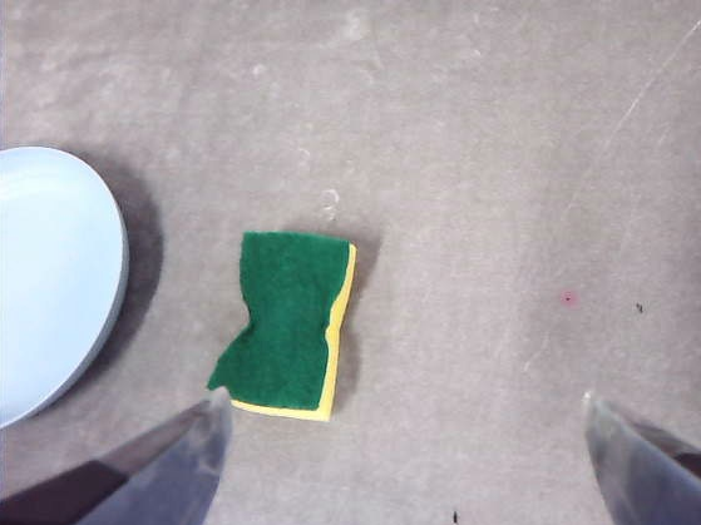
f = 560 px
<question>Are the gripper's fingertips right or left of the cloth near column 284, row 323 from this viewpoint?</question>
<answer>right</answer>
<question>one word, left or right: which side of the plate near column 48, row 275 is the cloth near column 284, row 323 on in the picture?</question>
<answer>right</answer>
